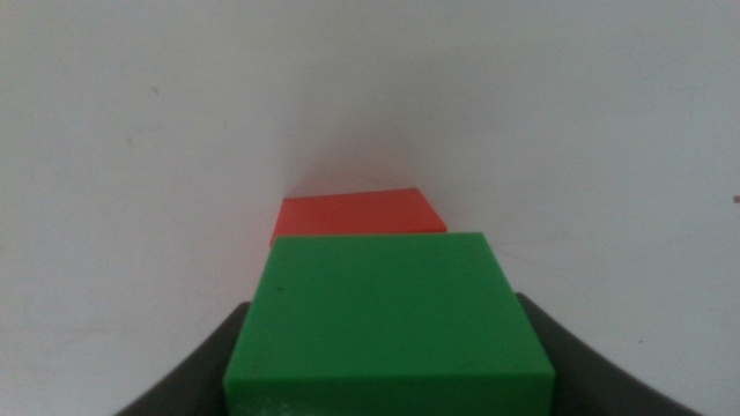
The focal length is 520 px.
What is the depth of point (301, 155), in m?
0.185
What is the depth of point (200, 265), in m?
0.190
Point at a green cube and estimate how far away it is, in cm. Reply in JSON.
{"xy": [386, 331], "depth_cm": 9.0}
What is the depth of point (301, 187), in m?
0.188
